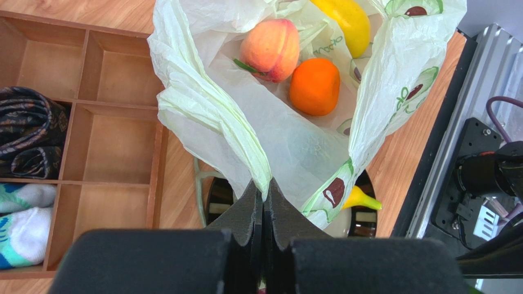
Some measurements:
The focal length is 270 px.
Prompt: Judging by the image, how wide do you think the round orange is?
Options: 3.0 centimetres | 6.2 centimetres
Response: 6.2 centimetres

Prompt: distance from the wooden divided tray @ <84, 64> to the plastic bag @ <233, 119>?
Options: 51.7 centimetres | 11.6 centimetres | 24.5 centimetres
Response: 24.5 centimetres

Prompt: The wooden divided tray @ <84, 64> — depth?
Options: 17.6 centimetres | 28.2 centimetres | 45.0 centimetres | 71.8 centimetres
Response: 28.2 centimetres

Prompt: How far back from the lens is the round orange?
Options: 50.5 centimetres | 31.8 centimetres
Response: 31.8 centimetres

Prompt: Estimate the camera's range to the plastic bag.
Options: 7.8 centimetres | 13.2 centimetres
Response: 13.2 centimetres

